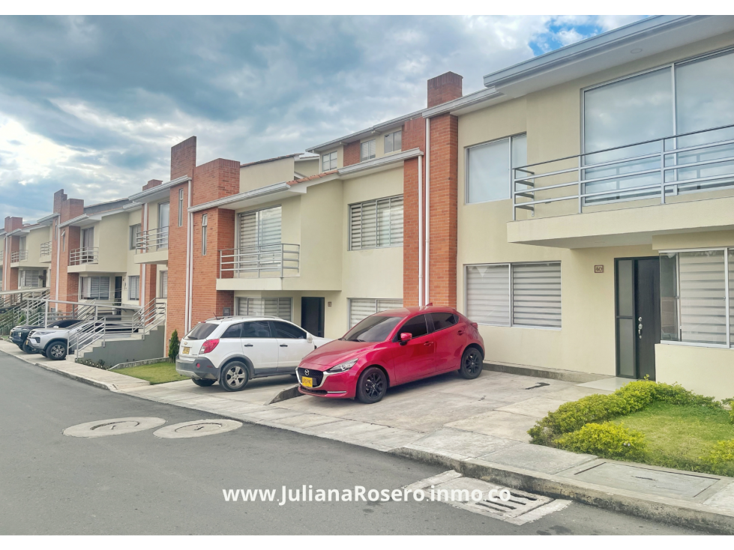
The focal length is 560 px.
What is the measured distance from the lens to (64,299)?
35656 millimetres

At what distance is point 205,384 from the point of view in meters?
13.7

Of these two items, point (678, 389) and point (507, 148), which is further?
point (507, 148)

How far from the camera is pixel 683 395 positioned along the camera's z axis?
8438mm

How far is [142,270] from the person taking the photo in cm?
2859

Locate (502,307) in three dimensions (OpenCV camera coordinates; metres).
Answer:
(3.25, 0.78, 13.32)

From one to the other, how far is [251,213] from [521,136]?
1079 centimetres

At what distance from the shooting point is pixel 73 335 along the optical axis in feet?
73.3

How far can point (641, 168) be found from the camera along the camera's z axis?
9.66 m

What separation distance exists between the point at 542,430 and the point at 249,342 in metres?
7.59

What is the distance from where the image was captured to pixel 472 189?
1413cm

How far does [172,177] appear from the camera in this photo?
2455 centimetres

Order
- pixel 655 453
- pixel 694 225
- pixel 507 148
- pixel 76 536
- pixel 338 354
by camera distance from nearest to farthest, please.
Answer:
pixel 76 536 → pixel 655 453 → pixel 694 225 → pixel 338 354 → pixel 507 148

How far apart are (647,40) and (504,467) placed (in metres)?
7.32

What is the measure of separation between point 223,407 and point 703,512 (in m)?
8.43

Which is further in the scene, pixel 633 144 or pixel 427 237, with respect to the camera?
pixel 427 237

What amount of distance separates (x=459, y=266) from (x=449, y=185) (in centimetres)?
208

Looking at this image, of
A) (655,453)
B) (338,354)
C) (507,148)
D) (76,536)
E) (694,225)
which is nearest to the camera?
(76,536)

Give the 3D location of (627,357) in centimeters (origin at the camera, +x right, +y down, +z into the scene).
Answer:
(518, 163, 1105)

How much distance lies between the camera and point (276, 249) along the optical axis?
1853cm

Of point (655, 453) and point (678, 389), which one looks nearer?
point (655, 453)

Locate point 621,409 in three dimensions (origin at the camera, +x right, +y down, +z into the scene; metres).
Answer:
(3.59, 1.90, 7.87)

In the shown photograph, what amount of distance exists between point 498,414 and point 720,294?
395cm
